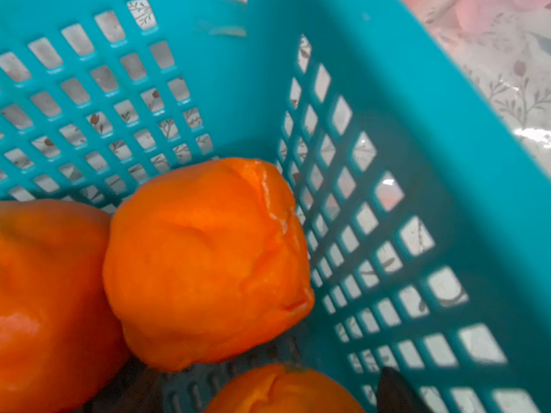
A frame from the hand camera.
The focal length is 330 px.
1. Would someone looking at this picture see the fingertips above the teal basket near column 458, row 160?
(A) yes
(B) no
B
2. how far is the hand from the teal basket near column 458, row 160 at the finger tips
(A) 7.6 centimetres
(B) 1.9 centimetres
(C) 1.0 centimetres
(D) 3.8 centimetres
A
